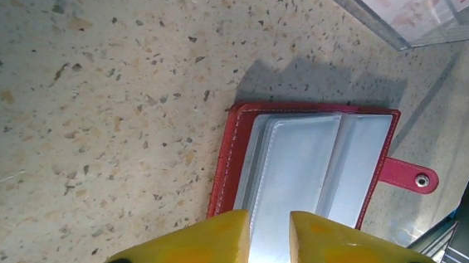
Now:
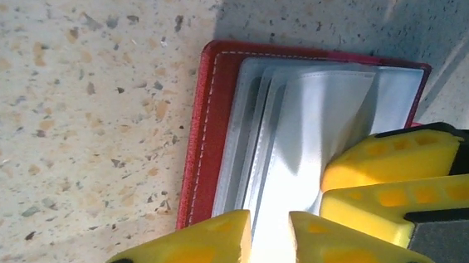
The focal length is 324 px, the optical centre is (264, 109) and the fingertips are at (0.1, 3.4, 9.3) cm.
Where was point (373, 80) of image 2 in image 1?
[350, 126]
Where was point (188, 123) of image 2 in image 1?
[208, 165]
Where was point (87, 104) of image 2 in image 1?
[142, 156]
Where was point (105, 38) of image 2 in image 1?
[158, 110]
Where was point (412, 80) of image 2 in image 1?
[384, 124]
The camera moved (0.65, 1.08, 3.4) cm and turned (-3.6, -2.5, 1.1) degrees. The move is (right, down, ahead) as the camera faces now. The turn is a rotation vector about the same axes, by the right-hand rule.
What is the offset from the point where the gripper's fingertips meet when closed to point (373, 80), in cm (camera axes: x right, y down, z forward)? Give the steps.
Match in image 1: (350, 126)
Lens distortion: small
With the camera's turn undone = (350, 126) rotated by (3.6, 2.5, -1.1) degrees = (365, 104)
Disparity in y = 104 − 80 = 24 px
Pixels from centre = 104 − 109 = -5 px
Depth = (focal length × move down − pixels from centre × move ahead) / disparity = (324 × 1.08 − (-5) × 3.4) / 24 = (349.92 − (-17)) / 24 = 366.92 / 24 = 15.3 cm
Right of the camera = (x − centre x) × depth / focal length = (373 − 264) × 15.3 / 324 = 5.1 cm
Down from the camera = (y − centre y) × depth / focal length = (80 − 109) × 15.3 / 324 = -1.4 cm
From the fingertips = (right, down, depth) − fingertips = (5.1, -1.4, 15.3) − (0.1, 3.4, 9.3) = (5.0, -4.8, 6.0) cm
Would closing now pinch that exact spot? no
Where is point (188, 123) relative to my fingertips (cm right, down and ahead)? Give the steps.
Match in image 1: (208, 165)
Lens distortion: small
With the camera's turn undone = (208, 165) rotated by (3.6, 2.5, -1.1) degrees = (224, 145)
Disparity in x = 224 − 188 = 36 px
Pixels from centre = 224 − 264 = -40 px
Depth = (focal length × move right − pixels from centre × move ahead) / disparity = (324 × 0.65 − (-40) × 3.4) / 36 = (210.6 − (-136)) / 36 = 346.6 / 36 = 9.6 cm
Right of the camera = (x − centre x) × depth / focal length = (188 − 264) × 9.6 / 324 = -2.3 cm
Down from the camera = (y − centre y) × depth / focal length = (123 − 109) × 9.6 / 324 = 0.4 cm
From the fingertips = (right, down, depth) − fingertips = (-2.3, 0.4, 9.6) − (0.1, 3.4, 9.3) = (-2.4, -3.0, 0.3) cm
Would closing now pinch that exact spot? no
